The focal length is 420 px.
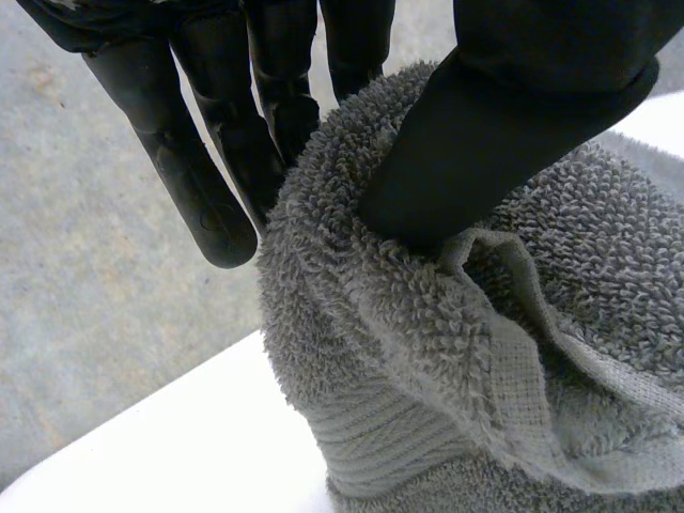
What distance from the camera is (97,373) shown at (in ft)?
1.823

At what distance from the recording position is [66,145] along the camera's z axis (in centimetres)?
50.9

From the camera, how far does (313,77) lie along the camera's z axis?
60.0 cm

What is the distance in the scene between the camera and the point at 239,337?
24.14 inches

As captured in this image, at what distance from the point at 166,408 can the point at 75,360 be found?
0.455 ft

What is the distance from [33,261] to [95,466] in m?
0.259

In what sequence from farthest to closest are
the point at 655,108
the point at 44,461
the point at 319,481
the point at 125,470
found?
the point at 655,108 > the point at 44,461 > the point at 125,470 > the point at 319,481

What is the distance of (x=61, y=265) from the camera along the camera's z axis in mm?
524

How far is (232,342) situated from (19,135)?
0.367 meters

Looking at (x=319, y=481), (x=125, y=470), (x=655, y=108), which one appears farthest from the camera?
(x=655, y=108)

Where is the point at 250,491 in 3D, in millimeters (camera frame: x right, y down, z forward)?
(-79, 199, 358)

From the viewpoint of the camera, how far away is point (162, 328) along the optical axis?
57.6 centimetres

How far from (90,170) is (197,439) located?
0.352 metres

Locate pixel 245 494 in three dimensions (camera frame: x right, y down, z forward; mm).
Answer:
(-84, 200, 356)

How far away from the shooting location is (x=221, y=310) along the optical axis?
599 mm

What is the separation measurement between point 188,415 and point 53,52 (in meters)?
0.459

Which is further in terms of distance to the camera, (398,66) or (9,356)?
(398,66)

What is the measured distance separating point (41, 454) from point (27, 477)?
0.090 feet

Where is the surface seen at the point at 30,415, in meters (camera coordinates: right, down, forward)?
(-0.403, 0.200, 0.536)

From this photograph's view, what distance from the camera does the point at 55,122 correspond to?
50.2 centimetres

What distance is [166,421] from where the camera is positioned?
0.506 m

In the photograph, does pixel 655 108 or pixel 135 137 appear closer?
pixel 135 137
